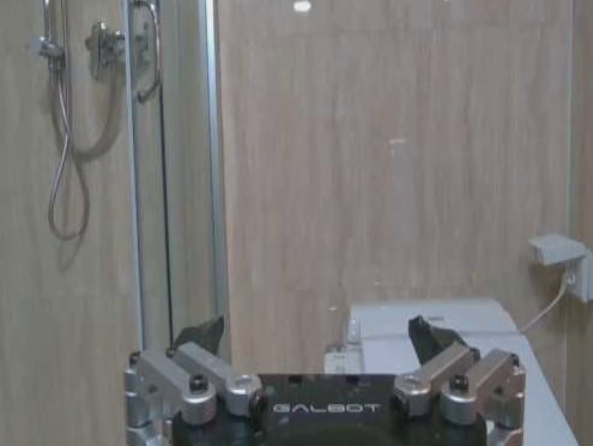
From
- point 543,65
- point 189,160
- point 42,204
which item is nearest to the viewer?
point 189,160

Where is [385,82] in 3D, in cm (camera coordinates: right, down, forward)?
(26.6, -32.3, 116.8)

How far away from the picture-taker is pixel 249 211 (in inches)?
47.16

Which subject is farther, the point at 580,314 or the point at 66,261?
the point at 66,261

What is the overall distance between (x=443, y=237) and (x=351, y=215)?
0.949 ft

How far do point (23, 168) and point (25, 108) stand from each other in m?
0.146

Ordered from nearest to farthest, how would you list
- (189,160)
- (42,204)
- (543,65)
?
1. (189,160)
2. (543,65)
3. (42,204)

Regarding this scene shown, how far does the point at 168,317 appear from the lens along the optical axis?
80.0 cm

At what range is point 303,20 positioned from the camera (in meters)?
1.170

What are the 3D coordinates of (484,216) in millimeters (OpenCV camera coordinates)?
(574, -16, 1181)

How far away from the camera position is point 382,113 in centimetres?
117.2

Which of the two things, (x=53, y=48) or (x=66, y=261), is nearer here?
(x=53, y=48)

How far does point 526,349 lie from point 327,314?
1.757 feet

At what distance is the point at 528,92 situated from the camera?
115.3 cm

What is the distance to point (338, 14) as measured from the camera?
45.80 inches

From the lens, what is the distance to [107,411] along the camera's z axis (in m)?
1.281

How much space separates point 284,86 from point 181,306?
0.584m

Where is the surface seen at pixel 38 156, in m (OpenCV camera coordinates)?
(-0.836, -0.162, 1.251)

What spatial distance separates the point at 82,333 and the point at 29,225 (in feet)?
1.033

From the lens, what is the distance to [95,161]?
1.237 metres

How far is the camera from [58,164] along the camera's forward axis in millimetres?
1241

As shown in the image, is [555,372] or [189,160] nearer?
[189,160]

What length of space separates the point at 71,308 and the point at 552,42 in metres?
1.633
